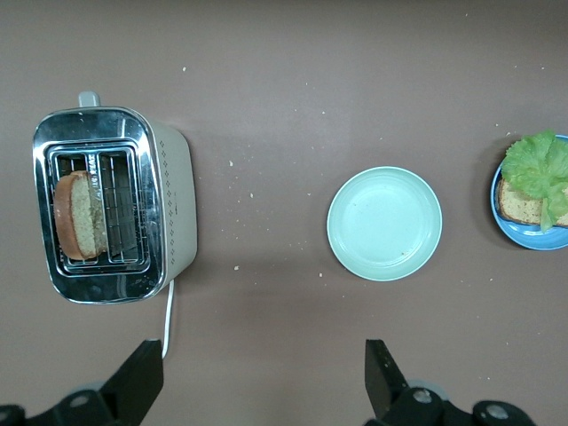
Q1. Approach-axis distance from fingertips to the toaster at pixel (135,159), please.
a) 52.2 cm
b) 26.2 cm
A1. b

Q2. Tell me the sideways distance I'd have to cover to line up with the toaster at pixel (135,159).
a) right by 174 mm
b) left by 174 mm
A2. b

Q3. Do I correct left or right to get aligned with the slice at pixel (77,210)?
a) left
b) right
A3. a

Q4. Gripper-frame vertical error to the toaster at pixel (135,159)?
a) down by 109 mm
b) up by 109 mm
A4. b

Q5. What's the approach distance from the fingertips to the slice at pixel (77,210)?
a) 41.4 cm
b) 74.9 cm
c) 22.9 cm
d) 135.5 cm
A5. c

